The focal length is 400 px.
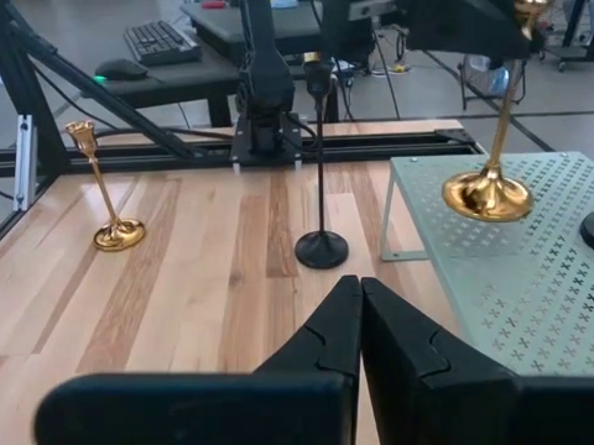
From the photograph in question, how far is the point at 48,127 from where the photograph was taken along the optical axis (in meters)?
0.672

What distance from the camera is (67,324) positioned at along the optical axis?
0.439 m

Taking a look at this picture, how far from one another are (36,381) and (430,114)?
307.7 centimetres

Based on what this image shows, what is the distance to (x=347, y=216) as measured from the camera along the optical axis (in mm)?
577

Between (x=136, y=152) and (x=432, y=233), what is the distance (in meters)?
0.591

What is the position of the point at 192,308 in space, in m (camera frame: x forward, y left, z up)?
(0.449, 0.114, -0.095)

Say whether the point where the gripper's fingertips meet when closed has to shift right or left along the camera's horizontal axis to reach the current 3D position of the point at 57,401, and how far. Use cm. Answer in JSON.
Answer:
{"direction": "left", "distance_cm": 3.8}

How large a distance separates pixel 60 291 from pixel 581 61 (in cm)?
467.2

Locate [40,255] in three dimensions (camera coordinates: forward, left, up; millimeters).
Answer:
(536, 330, -42)

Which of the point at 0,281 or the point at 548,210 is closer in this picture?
the point at 548,210

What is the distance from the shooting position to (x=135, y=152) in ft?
2.416

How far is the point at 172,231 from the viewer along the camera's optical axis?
1.852 feet

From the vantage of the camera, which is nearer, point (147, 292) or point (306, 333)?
point (306, 333)

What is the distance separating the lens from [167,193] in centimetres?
64.7

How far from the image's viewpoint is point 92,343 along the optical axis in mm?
417

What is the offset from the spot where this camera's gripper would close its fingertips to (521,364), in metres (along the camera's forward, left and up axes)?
(0.109, -0.109, -0.061)

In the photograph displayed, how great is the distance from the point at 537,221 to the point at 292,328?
253 millimetres

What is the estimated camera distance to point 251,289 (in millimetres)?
468

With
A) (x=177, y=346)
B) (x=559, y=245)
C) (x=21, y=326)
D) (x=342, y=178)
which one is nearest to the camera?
(x=559, y=245)

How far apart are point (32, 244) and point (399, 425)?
61.3cm

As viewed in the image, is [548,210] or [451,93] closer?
[548,210]

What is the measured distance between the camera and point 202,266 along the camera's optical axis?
1.654 feet

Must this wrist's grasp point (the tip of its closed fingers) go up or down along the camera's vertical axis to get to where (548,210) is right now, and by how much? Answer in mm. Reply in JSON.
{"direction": "up", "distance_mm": 29}

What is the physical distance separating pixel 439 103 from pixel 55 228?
10.301ft

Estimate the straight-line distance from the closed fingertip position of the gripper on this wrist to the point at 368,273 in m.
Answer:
0.380

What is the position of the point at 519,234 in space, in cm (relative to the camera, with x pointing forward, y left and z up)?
(31.2, -17.9, -0.9)

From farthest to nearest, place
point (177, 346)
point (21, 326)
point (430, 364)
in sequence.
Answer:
point (21, 326) → point (177, 346) → point (430, 364)
